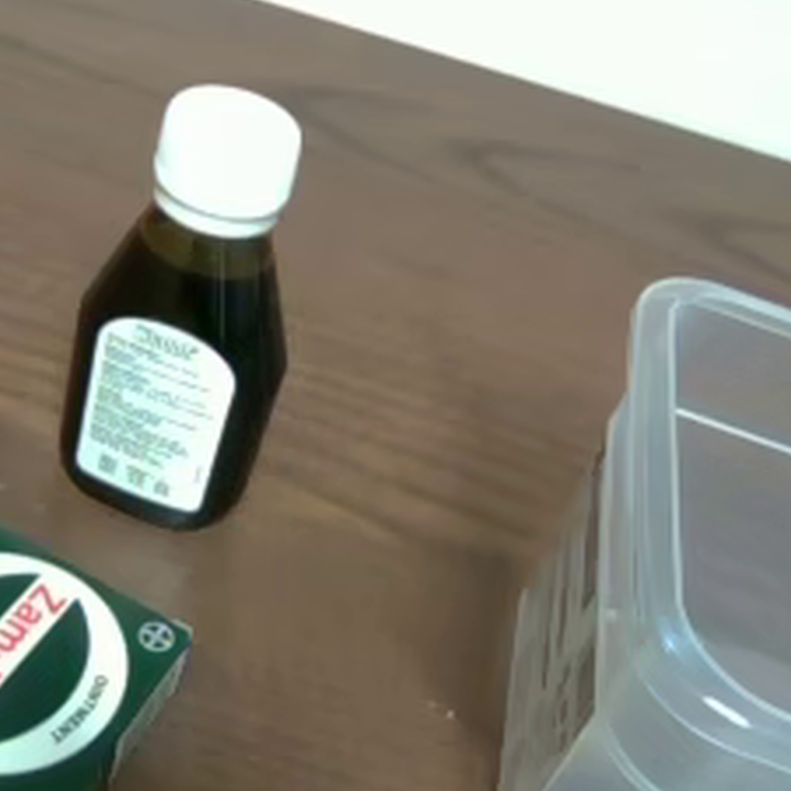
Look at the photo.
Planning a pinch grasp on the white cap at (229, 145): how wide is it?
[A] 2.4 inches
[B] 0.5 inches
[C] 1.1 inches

C

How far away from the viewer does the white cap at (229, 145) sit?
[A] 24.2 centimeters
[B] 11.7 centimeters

A

